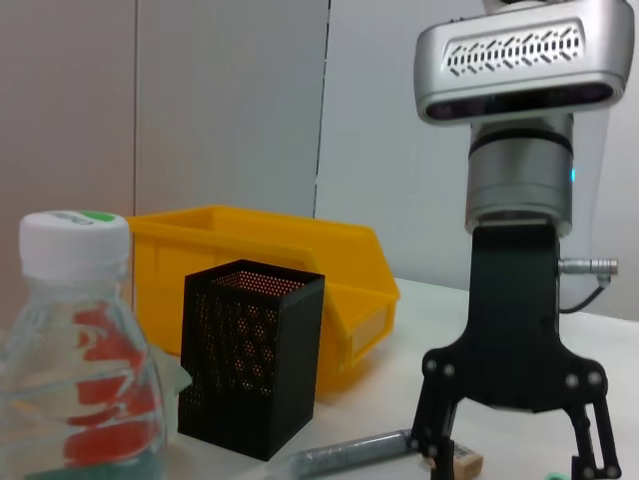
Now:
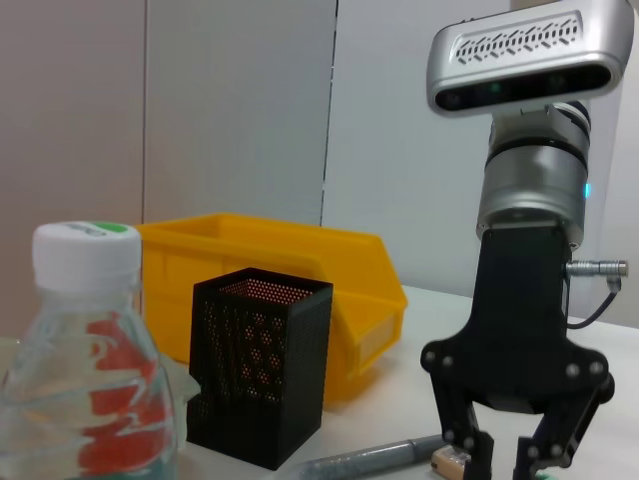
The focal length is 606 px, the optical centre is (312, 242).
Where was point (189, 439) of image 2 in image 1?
[180, 430]
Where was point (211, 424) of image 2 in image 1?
[202, 415]
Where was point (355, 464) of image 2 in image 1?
[347, 455]
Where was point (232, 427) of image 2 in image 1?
[223, 418]
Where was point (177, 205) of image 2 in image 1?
[169, 197]
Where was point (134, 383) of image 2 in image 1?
[122, 374]
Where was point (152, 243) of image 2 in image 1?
[144, 235]
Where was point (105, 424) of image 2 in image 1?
[92, 414]
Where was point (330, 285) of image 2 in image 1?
[322, 277]
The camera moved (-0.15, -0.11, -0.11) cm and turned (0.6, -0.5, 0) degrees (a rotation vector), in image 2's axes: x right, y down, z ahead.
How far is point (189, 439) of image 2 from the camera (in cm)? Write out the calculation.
Same point in image 1: (180, 430)
Lens distortion: small
Without the rotation = (180, 430) rotated by (-0.6, 0.5, 0) degrees = (185, 437)
Shift in x = 185 - 189 = -4 px, too small to triangulate
Depth by eye ~ 41.4 cm
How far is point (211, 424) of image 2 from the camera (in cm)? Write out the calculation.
Same point in image 1: (202, 415)
Lens distortion: small
Without the rotation = (202, 415) rotated by (-0.6, 0.5, 0) degrees = (207, 422)
Shift in x = 207 - 211 = -4 px, too small to triangulate
Depth by eye ~ 40.4 cm
